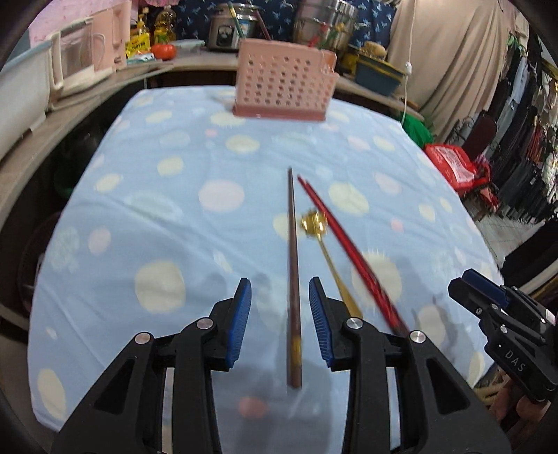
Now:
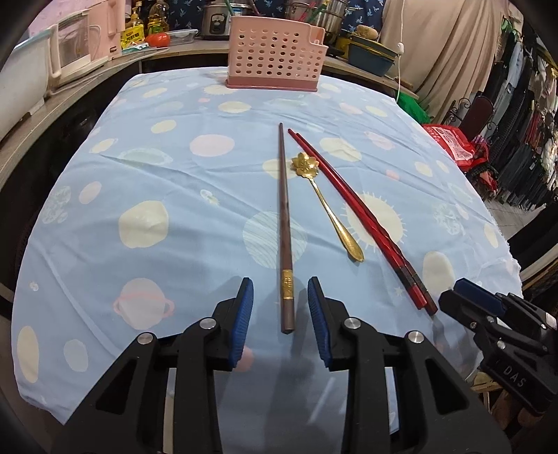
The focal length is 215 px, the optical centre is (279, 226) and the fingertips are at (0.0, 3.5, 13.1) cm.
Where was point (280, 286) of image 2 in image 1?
[290, 351]
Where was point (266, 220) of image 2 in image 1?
[277, 287]
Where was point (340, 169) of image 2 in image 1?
[348, 225]
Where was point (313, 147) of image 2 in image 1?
[322, 198]
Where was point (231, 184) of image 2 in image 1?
[243, 247]
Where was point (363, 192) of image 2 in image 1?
[367, 249]
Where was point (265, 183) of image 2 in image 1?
[276, 245]
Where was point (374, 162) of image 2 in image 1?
[380, 213]
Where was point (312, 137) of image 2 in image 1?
[321, 184]
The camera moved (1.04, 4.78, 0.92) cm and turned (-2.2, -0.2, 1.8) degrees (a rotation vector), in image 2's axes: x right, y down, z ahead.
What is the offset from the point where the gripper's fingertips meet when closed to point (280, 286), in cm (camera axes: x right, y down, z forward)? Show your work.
Match in image 1: (290, 351)
Lens distortion: too large to triangulate
Depth: about 13.3 cm
Right of the camera = (x - centre x) * depth / focal length = (280 - 279) * 13.3 / 215 = 0.1 cm
Down from the camera = (y - centre y) * depth / focal length = (286 - 226) * 13.3 / 215 = 3.7 cm
Offset = (right, down, depth) - fingertips = (0.1, 3.7, 13.3) - (0.0, 3.5, 13.1) = (0.1, 0.2, 0.2) cm
Between the fingers? yes
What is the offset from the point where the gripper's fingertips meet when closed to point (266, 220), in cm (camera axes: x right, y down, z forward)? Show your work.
Match in image 1: (277, 287)
Lens distortion: small
Without the rotation = (277, 287) rotated by (2.2, 0.2, -1.8) degrees = (280, 278)
Shift in y = 278 - 220 = 58 px
Pixels from centre = 278 - 226 = 52 px
Depth = (focal length * move down - pixels from centre * move ahead) / shift = (215 * 4.78 - 52 * 0.92) / 58 = (1027.7 - 47.84) / 58 = 979.86 / 58 = 16.9 cm
Right of the camera = (x - centre x) * depth / focal length = (266 - 279) * 16.9 / 215 = -1.0 cm
Down from the camera = (y - centre y) * depth / focal length = (220 - 226) * 16.9 / 215 = -0.5 cm
Offset = (right, down, depth) - fingertips = (-1.0, -0.5, 16.9) - (0.0, 3.5, 13.1) = (-1.0, -4.0, 3.8) cm
Between the fingers? no
